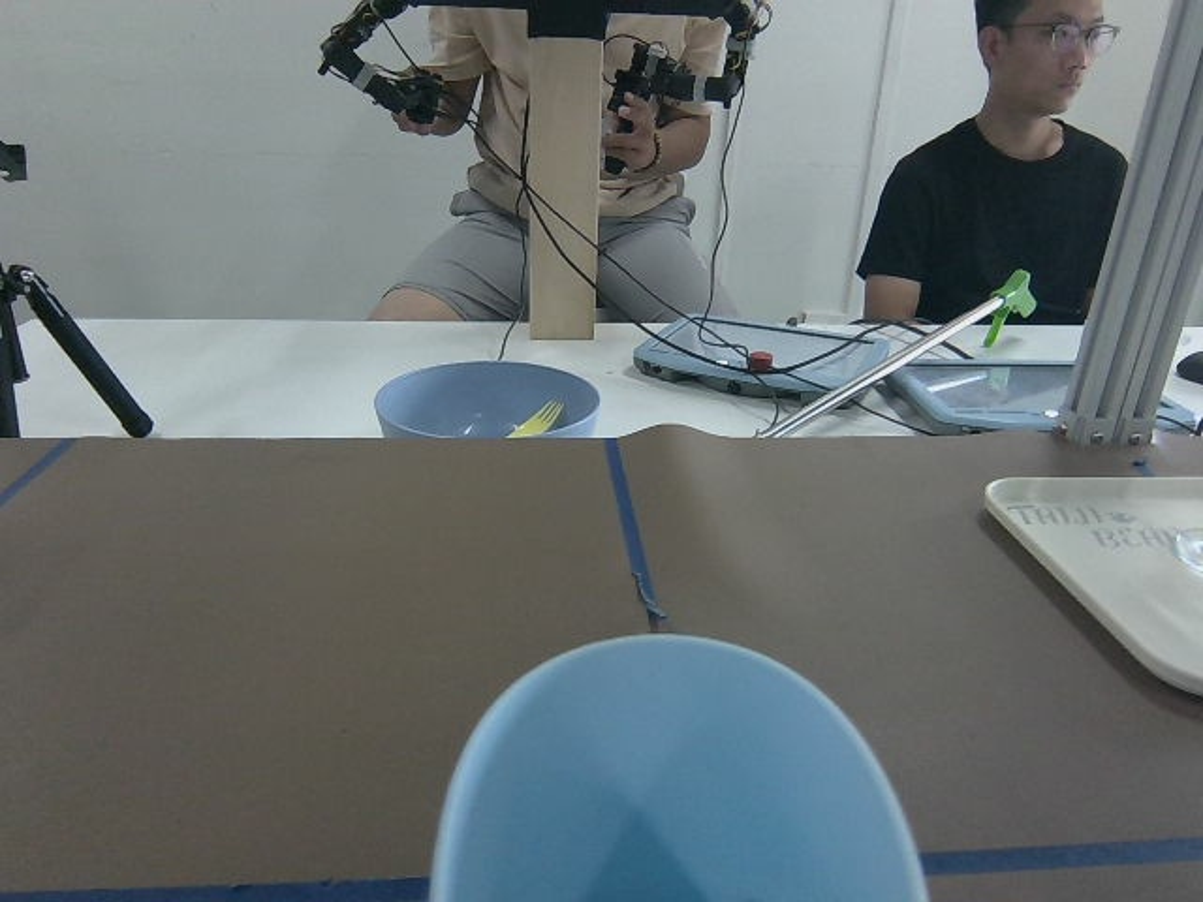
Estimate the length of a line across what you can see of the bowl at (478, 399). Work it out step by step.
Actual size ≈ 19.6 cm
Edge pixels: (374, 399), (598, 399)
Size in pixels = 598 - 374 = 224 px
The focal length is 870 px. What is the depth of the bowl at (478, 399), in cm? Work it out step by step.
Depth = focal length × actual size / size in pixels = 870 × 19.6 / 224 = 76.1 cm
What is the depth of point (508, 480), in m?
0.605
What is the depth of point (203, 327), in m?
1.242
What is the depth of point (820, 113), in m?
2.434
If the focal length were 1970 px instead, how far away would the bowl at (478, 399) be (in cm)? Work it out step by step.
Depth = focal length × actual size / size in pixels = 1970 × 19.6 / 224 = 172.4 cm
